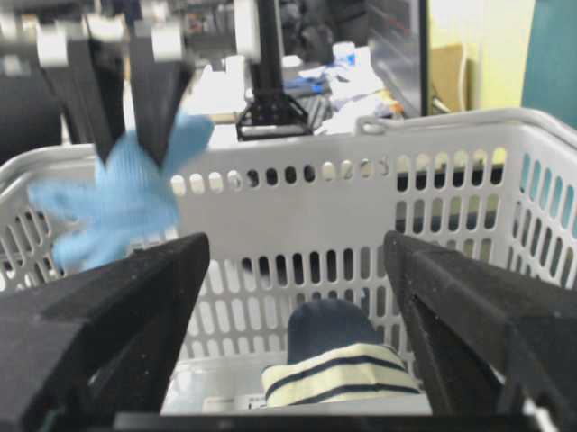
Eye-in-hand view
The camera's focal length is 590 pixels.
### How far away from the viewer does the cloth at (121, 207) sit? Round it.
28 cm

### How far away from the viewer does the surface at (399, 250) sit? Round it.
14 cm

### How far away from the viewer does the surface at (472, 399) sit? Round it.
12 cm

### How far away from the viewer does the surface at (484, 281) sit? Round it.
10 cm

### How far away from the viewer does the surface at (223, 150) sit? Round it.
39 cm

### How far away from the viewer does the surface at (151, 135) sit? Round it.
27 cm

